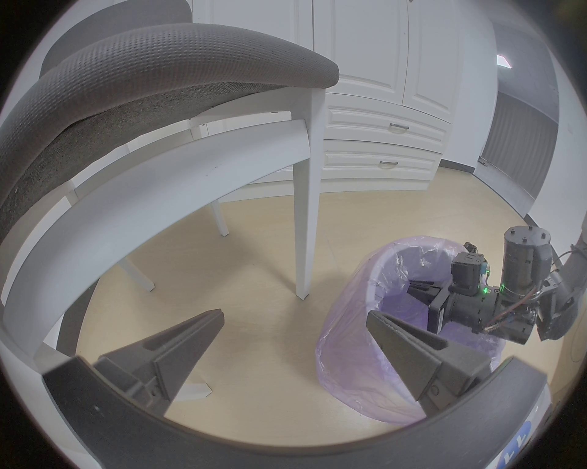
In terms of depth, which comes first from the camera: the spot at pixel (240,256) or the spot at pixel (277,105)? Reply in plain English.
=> Going with the spot at pixel (277,105).
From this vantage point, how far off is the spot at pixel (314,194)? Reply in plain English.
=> Estimated at 18.9 cm.
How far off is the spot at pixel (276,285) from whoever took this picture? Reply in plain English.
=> It's 42.5 cm away.
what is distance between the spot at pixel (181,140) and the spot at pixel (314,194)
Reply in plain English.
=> I get 36.6 cm.
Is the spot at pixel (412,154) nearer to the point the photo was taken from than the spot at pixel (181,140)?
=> No
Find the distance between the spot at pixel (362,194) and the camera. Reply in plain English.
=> About 77.3 cm.
